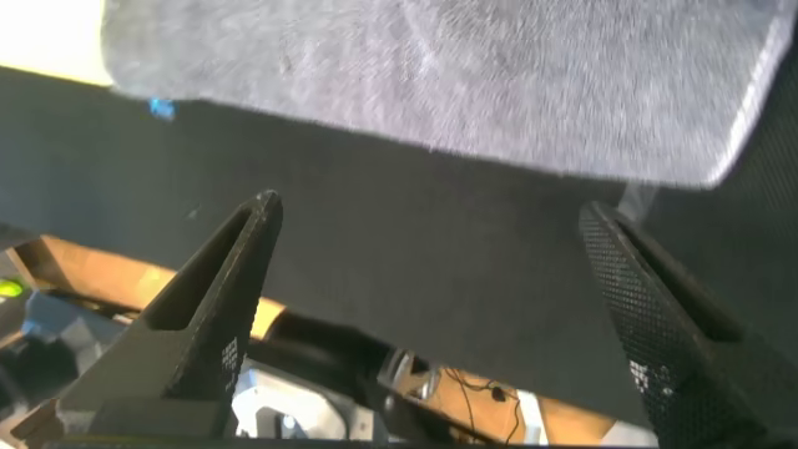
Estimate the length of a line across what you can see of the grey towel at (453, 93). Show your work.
Physical size ~ 32.1 cm
Edges: (125, 93), (764, 93)
Size in the image = 764 - 125 = 639 px
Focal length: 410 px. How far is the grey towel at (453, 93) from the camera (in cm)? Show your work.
Depth = focal length * physical size / size in the image = 410 * 32.1 / 639 = 20.6 cm
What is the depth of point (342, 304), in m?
0.34
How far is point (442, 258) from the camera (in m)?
0.27
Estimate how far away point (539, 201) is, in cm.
22.6
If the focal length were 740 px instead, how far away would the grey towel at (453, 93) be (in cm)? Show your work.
Depth = focal length * physical size / size in the image = 740 * 32.1 / 639 = 37.2 cm
